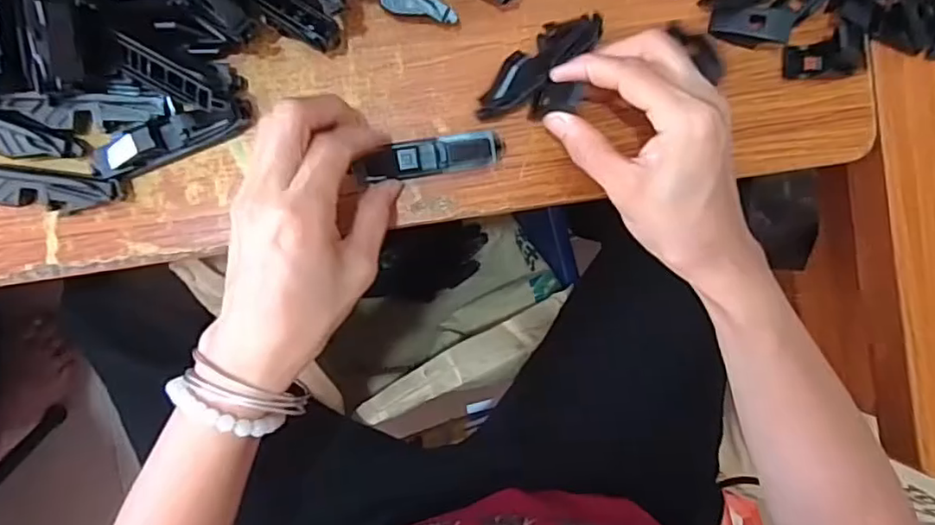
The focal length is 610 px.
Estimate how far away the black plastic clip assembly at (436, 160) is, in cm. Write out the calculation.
Endpoints: (352, 168), (502, 147)
Actual size: about 8.0 cm
Size in pixels = sqrt((502 - 352)^2 + (168 - 147)^2) = 151 px
Depth = focal length * actual size / size in pixels = 610 * 8.0 / 151 = 32.3 cm
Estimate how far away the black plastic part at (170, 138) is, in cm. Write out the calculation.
Endpoints: (92, 168), (251, 107)
Actual size: about 8.6 cm
Size in pixels = sqrt((251 - 92)^2 + (168 - 107)^2) = 170 px
Depth = focal length * actual size / size in pixels = 610 * 8.6 / 170 = 30.9 cm
